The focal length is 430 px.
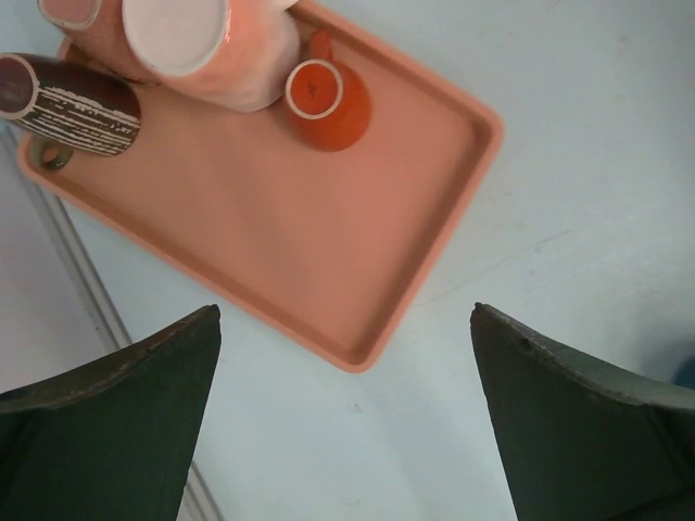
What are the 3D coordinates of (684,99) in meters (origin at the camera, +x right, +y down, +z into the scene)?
(0.251, -0.119, 0.310)

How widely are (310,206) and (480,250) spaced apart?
14.4 cm

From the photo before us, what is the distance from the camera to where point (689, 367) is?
33.0cm

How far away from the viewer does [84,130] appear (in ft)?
1.014

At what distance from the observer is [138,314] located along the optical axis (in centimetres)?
39.3

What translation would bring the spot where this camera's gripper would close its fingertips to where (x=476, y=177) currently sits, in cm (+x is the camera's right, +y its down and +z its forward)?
(9.5, -7.7, 15.4)

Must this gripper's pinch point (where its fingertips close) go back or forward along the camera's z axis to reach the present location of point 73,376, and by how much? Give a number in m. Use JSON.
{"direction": "back", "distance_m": 0.062}

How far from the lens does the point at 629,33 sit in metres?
0.311

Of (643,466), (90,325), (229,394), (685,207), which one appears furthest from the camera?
(90,325)

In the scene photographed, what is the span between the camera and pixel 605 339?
1.108ft

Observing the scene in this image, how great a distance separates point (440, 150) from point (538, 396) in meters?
0.259

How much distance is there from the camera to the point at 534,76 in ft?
1.062

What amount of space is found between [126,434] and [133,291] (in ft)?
1.116

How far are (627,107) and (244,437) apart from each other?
16.70 inches

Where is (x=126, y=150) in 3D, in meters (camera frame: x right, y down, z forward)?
(-0.188, -0.093, 0.359)

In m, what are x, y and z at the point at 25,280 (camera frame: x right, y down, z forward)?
(-0.299, 0.019, 0.391)

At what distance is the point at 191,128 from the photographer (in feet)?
1.150

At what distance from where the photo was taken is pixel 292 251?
351mm

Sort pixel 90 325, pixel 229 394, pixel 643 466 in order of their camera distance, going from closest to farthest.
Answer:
pixel 643 466, pixel 229 394, pixel 90 325

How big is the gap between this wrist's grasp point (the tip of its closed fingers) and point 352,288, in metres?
0.199

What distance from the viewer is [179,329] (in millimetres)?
118

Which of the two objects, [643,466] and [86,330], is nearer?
[643,466]

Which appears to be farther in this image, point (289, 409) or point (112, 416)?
point (289, 409)

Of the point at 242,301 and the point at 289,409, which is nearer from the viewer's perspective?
the point at 242,301

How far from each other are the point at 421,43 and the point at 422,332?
234mm

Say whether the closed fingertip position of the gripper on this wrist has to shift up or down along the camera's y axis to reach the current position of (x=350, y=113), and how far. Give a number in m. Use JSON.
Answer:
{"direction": "up", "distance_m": 0.118}

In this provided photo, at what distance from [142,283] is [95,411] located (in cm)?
34.3
